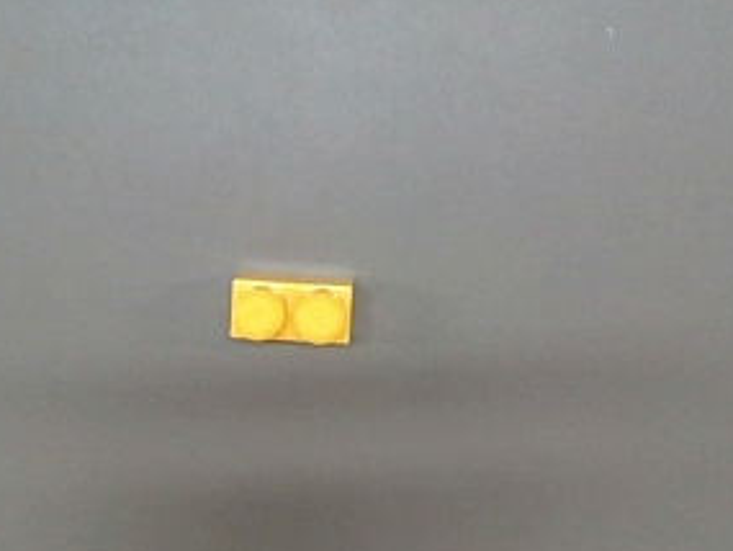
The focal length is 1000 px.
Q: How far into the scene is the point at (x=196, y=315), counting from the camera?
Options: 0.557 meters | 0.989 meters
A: 0.557 meters
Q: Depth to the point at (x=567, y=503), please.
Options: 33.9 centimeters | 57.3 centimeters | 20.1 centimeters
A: 57.3 centimeters
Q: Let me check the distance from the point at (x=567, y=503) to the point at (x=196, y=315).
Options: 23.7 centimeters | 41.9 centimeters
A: 23.7 centimeters
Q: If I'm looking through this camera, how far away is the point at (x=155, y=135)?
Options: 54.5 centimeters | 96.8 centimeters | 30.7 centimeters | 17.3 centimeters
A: 54.5 centimeters
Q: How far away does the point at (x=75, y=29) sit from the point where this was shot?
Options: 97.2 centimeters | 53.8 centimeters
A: 53.8 centimeters
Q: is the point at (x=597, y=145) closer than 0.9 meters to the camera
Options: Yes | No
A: Yes
